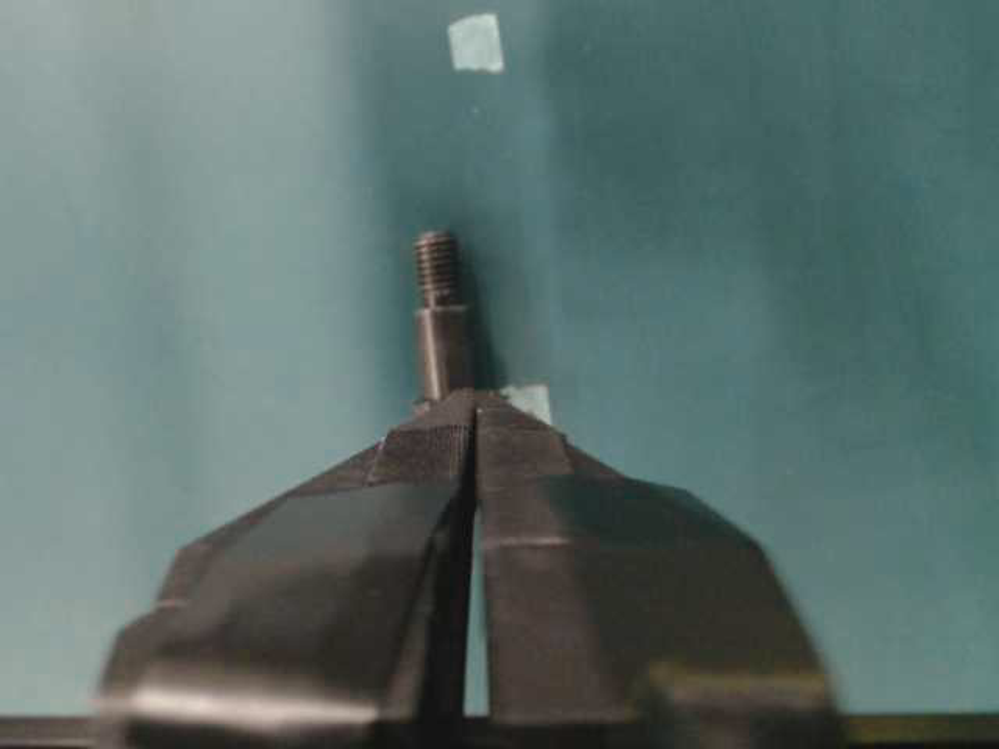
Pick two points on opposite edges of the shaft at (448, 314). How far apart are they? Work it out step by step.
Physical size ≈ 1.3 cm
Edges: (417, 317), (467, 313)
Apparent size = √((467 − 417)² + (317 − 313)²) = 50 px
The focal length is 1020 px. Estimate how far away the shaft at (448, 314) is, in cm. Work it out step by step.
Depth = focal length × physical size ÷ apparent size = 1020 × 1.3 ÷ 50 = 26.5 cm
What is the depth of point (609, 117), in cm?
25.7
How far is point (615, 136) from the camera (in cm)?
25.8
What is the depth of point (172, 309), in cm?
26.3
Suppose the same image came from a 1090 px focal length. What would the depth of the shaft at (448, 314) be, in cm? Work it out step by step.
Depth = focal length × physical size ÷ apparent size = 1090 × 1.3 ÷ 50 = 28.3 cm
